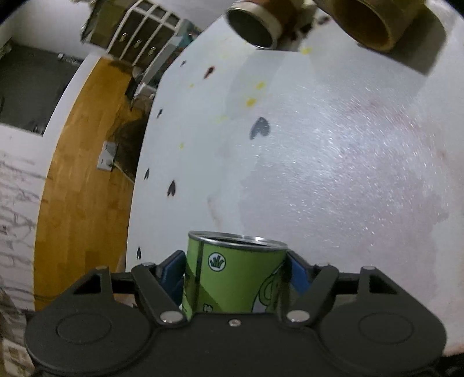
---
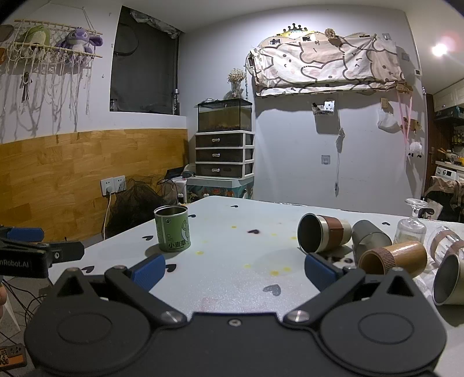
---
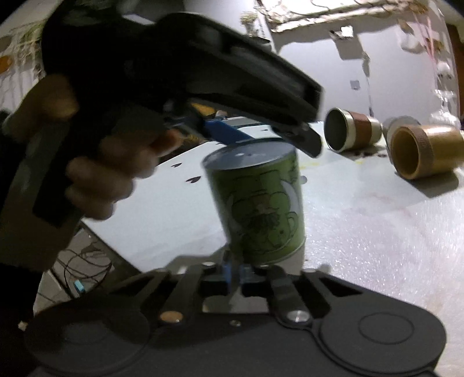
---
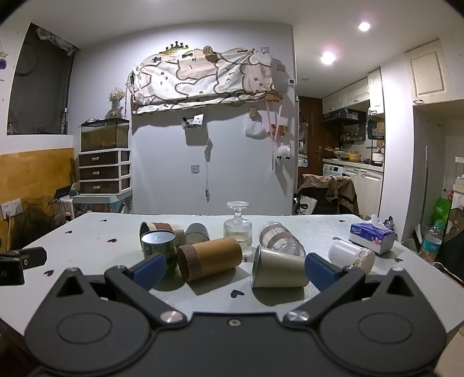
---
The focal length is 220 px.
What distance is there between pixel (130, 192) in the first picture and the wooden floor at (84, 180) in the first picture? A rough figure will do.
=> around 26 cm
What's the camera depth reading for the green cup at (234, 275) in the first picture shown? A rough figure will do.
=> around 11 cm
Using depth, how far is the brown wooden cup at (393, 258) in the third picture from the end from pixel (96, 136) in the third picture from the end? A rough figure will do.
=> around 124 cm
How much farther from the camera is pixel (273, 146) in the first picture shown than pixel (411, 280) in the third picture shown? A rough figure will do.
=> 10 cm
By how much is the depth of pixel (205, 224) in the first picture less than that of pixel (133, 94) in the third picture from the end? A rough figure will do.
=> 89 cm
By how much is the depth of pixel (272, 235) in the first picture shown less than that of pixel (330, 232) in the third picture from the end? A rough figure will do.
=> 19 cm
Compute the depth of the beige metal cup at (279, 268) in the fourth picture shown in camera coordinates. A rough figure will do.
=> around 35 cm
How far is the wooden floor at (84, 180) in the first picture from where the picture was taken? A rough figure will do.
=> around 89 cm
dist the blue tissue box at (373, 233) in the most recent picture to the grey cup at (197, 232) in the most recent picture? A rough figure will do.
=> around 44 cm
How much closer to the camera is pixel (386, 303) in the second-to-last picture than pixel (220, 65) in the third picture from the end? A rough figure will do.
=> 128 cm
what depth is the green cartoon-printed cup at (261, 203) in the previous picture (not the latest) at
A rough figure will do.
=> around 14 cm
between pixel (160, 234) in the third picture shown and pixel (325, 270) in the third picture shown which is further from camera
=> pixel (160, 234) in the third picture shown
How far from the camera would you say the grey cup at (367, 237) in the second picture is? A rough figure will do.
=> around 32 cm
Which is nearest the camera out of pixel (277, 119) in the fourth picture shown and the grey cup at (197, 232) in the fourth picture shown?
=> the grey cup at (197, 232) in the fourth picture shown
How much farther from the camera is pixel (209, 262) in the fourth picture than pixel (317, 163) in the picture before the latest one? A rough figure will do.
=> 6 cm
